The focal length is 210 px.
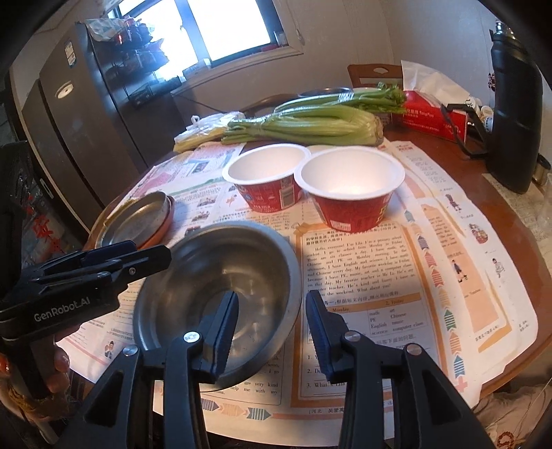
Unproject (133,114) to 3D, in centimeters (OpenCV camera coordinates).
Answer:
(-73.2, -66.2, 77.6)

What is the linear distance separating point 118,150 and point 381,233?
111.7 cm

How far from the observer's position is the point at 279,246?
15.9 centimetres

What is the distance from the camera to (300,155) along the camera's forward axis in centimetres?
25.0

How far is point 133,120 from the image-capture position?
0.781m

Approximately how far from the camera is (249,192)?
22.8cm

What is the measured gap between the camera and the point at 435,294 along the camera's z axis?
132 millimetres

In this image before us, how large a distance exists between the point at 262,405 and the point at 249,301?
0.089 m

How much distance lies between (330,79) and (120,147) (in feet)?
4.208

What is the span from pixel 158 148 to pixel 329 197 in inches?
47.60

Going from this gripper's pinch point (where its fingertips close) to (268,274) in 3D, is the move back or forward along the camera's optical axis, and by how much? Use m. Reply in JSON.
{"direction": "forward", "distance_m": 0.045}

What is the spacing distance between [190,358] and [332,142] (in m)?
0.373

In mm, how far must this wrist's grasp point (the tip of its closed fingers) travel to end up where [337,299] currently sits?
58

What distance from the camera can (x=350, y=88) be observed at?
0.480m

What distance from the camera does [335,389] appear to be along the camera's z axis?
11.3 cm

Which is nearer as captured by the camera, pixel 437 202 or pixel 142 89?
pixel 437 202

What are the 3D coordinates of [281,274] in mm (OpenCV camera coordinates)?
(6, 24, 156)

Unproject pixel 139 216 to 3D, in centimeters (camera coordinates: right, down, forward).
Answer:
(-23.7, -4.5, 31.8)

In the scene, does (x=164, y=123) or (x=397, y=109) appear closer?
(x=397, y=109)

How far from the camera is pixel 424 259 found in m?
0.155

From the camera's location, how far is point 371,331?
134mm

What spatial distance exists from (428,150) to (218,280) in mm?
389

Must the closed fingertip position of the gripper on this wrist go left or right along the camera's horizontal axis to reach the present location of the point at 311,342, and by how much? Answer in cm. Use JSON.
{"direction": "right", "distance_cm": 2.7}

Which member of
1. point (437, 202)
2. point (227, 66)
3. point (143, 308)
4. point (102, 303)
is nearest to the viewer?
point (102, 303)

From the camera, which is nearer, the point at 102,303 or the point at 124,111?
the point at 102,303

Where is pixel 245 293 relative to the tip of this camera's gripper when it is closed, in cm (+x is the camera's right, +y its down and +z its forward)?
(-2.6, 0.9, 5.2)

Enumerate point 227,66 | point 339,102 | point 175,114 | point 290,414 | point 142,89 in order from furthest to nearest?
1. point 175,114
2. point 227,66
3. point 142,89
4. point 339,102
5. point 290,414
